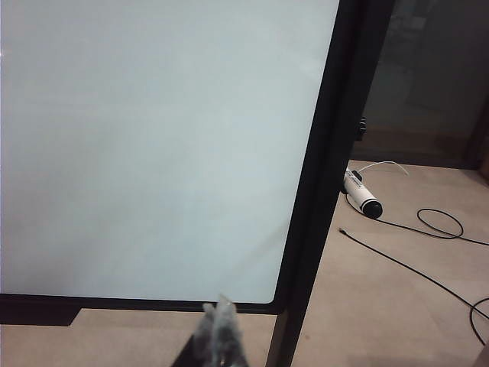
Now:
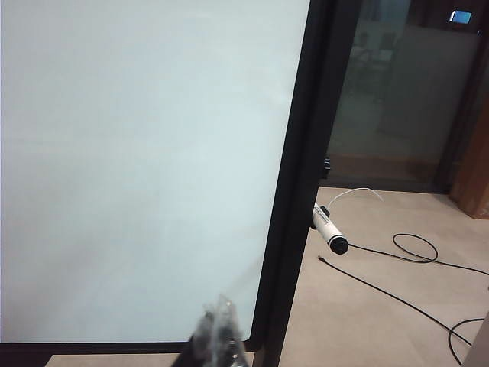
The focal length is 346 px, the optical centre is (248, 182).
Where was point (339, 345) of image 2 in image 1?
[358, 315]
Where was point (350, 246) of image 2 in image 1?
[372, 220]
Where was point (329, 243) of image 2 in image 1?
[362, 207]
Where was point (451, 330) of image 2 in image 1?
[473, 307]
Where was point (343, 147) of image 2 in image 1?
[369, 119]
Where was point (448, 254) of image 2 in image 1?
[474, 231]
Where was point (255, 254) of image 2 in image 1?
[282, 217]
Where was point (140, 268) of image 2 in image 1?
[167, 228]
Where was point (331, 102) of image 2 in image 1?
[371, 55]
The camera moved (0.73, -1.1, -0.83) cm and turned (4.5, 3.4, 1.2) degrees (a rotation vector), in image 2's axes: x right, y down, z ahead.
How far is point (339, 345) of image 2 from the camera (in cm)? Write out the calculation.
In image 1: (358, 315)
Lens distortion: small
Without the rotation = (358, 315) rotated by (-4.5, -3.4, -1.2) degrees = (342, 342)
Disparity in x = 342 - 339 = 3 px, too small to triangulate
Estimated depth ≈ 123.0 cm
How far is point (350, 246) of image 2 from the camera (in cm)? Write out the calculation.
In image 1: (372, 220)
Lens distortion: small
Without the rotation = (372, 220) rotated by (-4.5, -3.4, -1.2) degrees = (352, 244)
Disparity in x = 352 - 350 = 2 px, too small to triangulate
Estimated depth ≈ 185.1 cm
